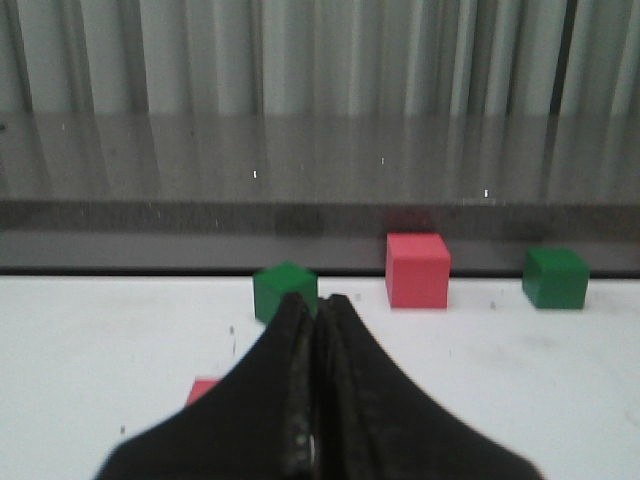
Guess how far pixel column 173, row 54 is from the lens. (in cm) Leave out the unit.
113.1
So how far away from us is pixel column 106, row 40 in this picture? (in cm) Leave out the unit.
112.7
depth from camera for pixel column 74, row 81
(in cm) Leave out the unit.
119.5
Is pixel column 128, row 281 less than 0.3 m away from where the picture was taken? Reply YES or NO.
NO
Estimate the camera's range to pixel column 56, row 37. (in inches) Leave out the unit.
45.0
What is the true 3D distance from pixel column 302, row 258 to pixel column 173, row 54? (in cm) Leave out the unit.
75.2
